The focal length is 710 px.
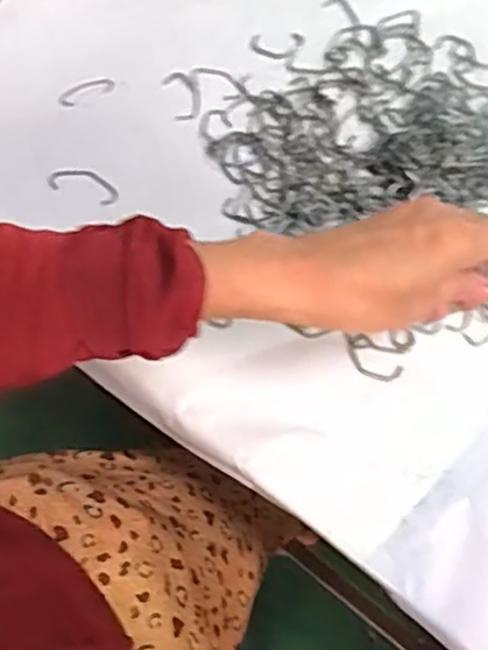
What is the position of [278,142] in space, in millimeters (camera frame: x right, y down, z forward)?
(24, -117, 499)

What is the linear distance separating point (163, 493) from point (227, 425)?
0.139 m

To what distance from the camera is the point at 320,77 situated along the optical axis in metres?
0.517

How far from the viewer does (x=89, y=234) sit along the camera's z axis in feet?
1.162

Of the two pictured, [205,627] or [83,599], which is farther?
[205,627]

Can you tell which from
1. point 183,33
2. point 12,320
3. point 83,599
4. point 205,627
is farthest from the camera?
point 183,33

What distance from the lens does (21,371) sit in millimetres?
354

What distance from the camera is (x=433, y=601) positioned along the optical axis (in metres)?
0.375

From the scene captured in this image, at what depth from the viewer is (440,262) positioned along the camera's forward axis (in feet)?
1.133

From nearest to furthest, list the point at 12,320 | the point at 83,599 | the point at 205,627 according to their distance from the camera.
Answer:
the point at 12,320, the point at 83,599, the point at 205,627

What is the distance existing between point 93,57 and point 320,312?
291mm

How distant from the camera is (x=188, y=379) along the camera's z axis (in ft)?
1.416

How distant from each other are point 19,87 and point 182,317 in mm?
274

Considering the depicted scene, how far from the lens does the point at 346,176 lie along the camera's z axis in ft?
1.582

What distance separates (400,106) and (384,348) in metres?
0.172

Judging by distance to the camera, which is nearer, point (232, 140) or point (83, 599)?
point (83, 599)

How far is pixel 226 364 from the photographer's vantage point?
0.436 m

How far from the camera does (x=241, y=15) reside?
0.538 meters

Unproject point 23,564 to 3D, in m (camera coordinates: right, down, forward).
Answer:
(-0.128, 0.141, 0.402)

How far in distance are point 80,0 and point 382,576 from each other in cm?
44.4

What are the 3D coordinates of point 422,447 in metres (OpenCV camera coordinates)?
(0.107, 0.075, 0.413)

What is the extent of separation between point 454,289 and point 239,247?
0.379 feet
